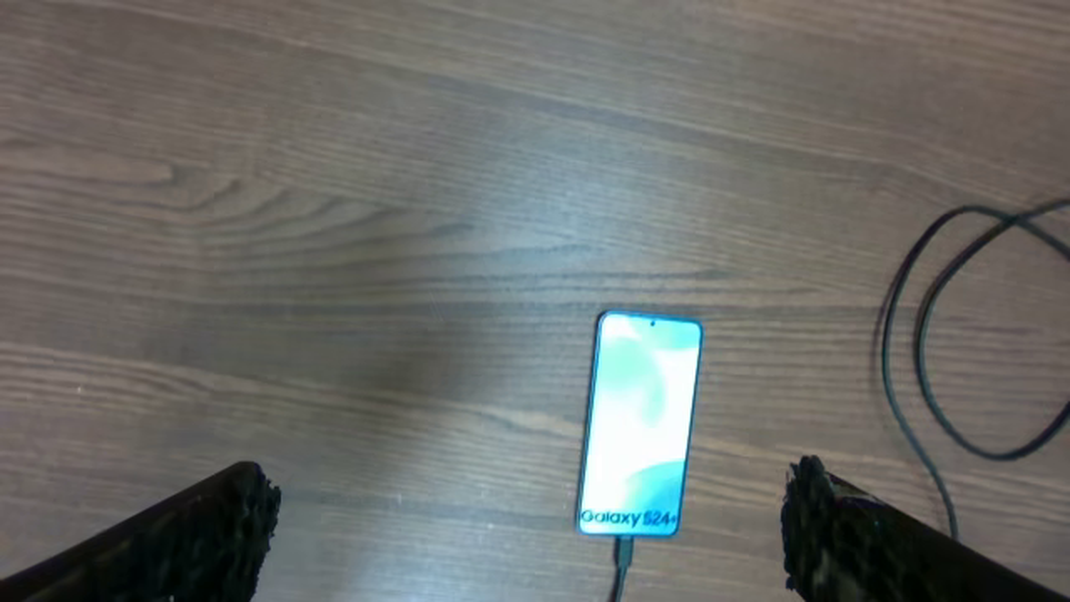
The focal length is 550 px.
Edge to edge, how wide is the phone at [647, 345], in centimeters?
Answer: 7.5 cm.
